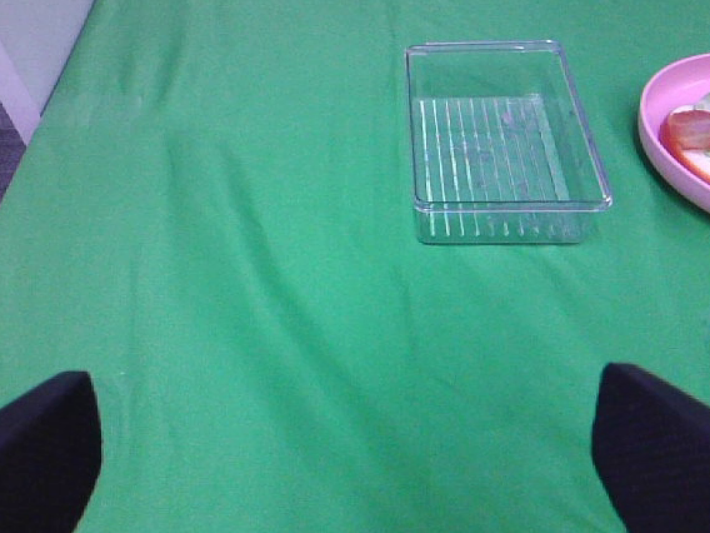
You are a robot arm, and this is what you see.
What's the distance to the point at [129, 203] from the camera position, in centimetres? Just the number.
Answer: 48.5
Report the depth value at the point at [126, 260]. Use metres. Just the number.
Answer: 0.450
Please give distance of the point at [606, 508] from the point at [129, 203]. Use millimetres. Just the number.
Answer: 390
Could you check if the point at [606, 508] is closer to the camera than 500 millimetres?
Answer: Yes.
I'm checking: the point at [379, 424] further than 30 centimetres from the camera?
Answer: Yes.
